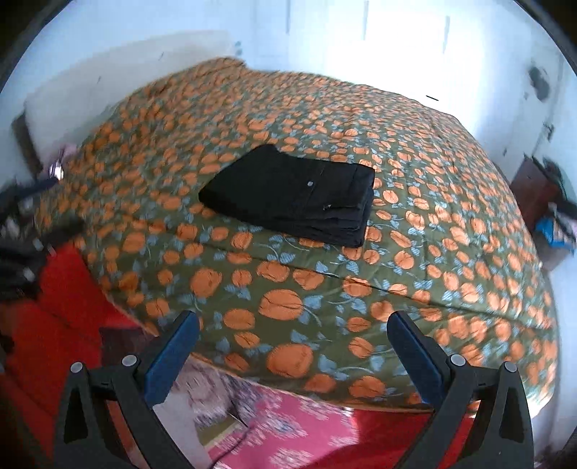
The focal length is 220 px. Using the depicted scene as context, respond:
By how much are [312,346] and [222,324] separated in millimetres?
114

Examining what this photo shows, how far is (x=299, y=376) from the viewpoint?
8.84 inches

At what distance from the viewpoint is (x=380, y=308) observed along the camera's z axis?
0.282m

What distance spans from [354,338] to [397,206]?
30.9 cm

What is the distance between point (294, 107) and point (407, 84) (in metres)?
1.674

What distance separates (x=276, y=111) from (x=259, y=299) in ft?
2.593

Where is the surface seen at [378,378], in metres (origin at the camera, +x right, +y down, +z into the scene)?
(0.101, 0.153, 0.214)

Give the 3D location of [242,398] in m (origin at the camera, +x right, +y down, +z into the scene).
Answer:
(-0.156, 0.471, 0.571)

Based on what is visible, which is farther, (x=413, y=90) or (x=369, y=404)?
(x=413, y=90)

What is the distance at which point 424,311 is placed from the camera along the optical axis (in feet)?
0.909

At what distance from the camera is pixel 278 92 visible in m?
1.016

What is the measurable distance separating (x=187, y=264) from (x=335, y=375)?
26.5cm

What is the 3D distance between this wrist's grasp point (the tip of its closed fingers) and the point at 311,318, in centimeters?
15.3

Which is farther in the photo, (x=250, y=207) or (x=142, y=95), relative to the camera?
(x=142, y=95)

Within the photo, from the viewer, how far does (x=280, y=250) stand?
343 millimetres

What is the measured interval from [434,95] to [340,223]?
90.77 inches

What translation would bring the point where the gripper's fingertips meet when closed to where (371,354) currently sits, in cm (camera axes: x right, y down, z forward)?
(9.4, 8.9, 10.2)

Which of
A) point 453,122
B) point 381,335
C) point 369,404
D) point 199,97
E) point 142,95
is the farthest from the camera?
point 453,122

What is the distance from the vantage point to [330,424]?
1.712 feet

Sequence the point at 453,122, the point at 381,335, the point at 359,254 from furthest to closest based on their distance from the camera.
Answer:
the point at 453,122 → the point at 359,254 → the point at 381,335

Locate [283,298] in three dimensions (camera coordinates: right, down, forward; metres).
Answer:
(-0.011, 0.066, 0.289)

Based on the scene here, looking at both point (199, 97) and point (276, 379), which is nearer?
point (276, 379)

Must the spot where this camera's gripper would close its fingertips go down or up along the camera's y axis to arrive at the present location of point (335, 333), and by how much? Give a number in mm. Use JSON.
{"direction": "down", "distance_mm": 69}

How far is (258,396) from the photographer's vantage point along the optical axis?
22.76 inches

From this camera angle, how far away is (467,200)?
473mm

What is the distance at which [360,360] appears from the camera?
226mm

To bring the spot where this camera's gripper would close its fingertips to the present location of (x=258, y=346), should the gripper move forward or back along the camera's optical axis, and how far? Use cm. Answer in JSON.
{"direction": "forward", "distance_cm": 11.3}
